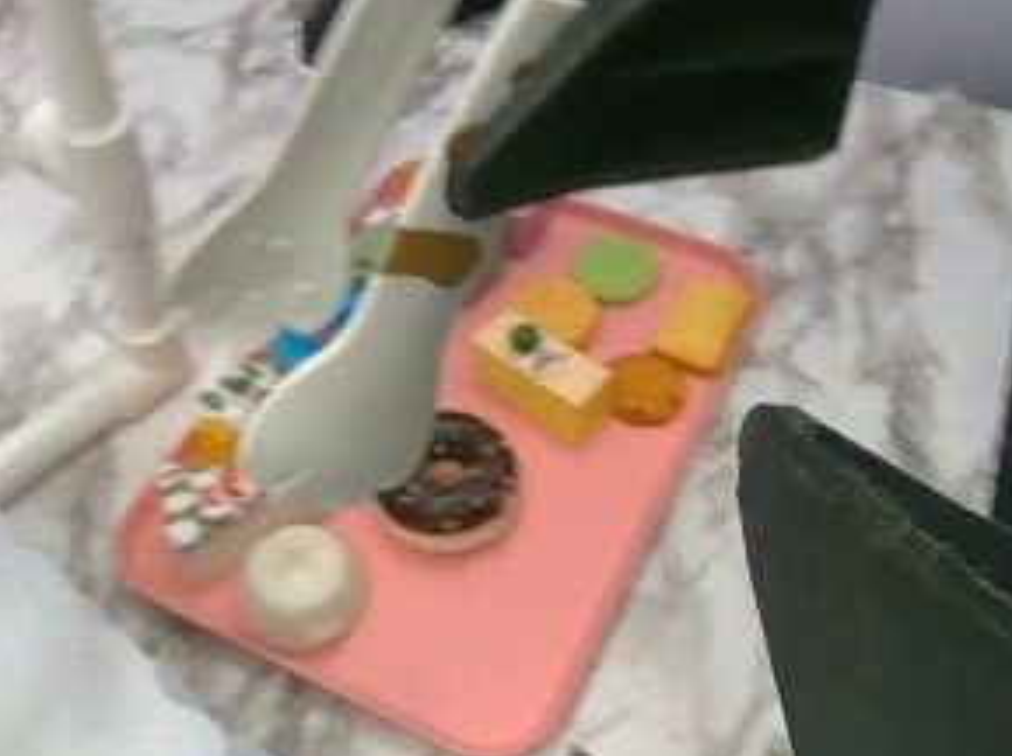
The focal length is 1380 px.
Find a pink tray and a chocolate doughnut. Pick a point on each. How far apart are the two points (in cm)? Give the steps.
Pink tray: at (467, 649), depth ≈ 58.9 cm
Chocolate doughnut: at (453, 505), depth ≈ 60.9 cm
Gap in the image plane ≈ 5.9 cm
Depth gap = 60.9 − 58.9 = 2.0 cm
Distance = √(gap in the image plane² + depth gap²) = √(5.9² + 2.0²) = 6.2 cm
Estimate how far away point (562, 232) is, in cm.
75.2
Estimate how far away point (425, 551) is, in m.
0.622
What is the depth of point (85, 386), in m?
0.670
